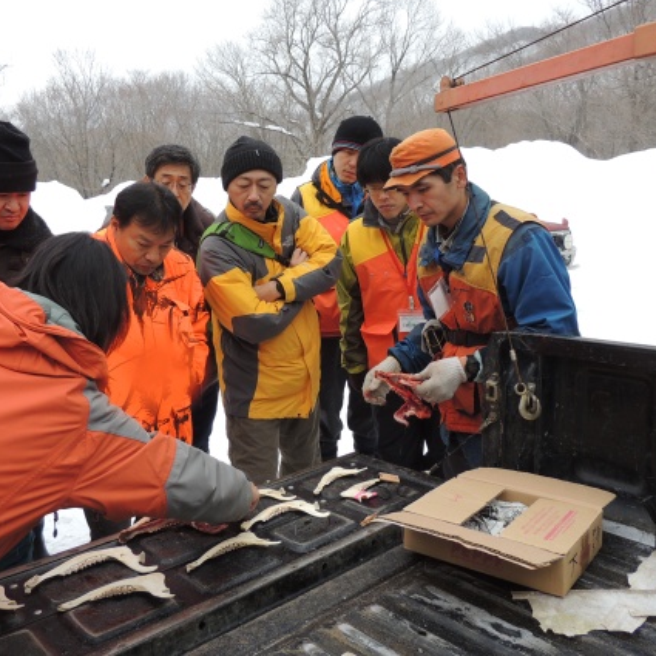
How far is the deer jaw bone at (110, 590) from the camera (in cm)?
175.1
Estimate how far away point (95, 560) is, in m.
1.911
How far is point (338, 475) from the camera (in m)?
2.434
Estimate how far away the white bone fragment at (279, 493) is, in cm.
228.7
